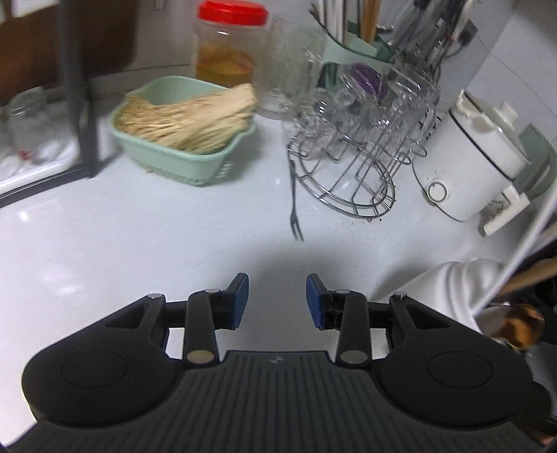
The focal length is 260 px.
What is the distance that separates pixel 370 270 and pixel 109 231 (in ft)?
0.898

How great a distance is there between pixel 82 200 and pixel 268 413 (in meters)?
0.275

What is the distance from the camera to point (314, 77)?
300mm

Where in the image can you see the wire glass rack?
(362, 167)

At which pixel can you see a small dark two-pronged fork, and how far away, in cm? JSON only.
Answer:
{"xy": [293, 202], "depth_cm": 29.9}

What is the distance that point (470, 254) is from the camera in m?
0.356

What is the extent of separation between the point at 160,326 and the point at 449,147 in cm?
43.6

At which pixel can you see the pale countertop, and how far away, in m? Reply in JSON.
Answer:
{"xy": [139, 244], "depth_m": 0.215}

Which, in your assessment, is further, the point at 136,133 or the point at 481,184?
the point at 481,184

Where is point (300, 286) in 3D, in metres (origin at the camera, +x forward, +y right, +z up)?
(0.241, 0.022, -0.062)

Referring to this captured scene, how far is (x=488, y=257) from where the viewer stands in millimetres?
372

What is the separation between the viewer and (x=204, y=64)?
10.89 inches

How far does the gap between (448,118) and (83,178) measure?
0.522 meters

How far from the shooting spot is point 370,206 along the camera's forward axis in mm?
324

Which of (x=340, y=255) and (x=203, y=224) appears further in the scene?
(x=340, y=255)

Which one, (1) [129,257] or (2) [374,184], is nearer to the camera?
(1) [129,257]

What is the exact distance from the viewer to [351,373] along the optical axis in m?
0.052

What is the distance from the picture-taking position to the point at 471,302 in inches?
4.57

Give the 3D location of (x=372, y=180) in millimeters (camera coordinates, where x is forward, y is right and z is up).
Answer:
(368, 140, 58)

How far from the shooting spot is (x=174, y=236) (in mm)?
231
